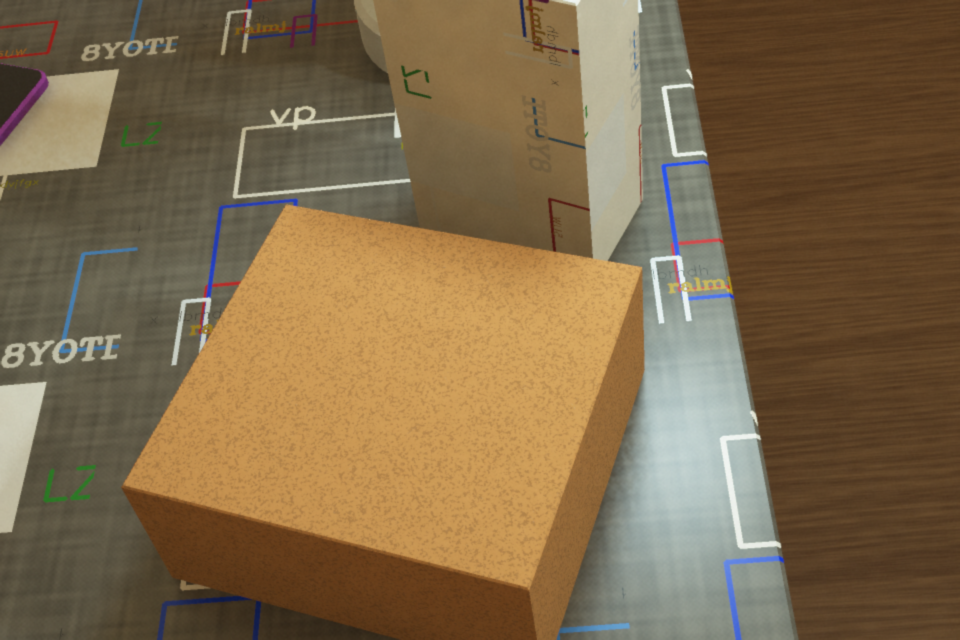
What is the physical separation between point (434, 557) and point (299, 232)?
0.183m

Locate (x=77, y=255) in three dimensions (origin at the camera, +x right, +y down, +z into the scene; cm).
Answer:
(-21.5, -3.4, 72.3)

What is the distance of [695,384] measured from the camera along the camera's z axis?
62.5 centimetres

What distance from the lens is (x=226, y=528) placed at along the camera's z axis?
20.86 inches

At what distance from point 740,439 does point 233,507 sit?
0.227 meters

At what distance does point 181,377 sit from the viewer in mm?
661

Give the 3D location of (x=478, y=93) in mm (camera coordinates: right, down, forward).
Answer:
(-1, -101, 607)

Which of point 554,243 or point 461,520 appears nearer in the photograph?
point 461,520

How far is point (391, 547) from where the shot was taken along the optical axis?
50.1 cm

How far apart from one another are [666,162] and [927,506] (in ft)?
2.663

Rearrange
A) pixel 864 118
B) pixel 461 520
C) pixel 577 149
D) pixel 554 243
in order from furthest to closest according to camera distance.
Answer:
pixel 864 118 → pixel 554 243 → pixel 577 149 → pixel 461 520

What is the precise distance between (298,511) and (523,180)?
0.671ft

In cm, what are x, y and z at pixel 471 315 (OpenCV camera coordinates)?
(-0.4, -0.2, 56.9)

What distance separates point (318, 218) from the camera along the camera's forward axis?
617mm

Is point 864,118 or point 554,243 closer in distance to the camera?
point 554,243

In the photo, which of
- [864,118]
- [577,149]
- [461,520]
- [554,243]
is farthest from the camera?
[864,118]

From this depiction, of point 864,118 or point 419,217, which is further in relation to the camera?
point 864,118

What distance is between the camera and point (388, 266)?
59.3 cm

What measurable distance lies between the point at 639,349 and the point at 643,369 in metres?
0.023

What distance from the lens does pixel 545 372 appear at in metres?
0.546

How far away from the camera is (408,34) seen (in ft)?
1.966

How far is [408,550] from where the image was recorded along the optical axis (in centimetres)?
50.0

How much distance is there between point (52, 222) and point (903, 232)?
1.164m
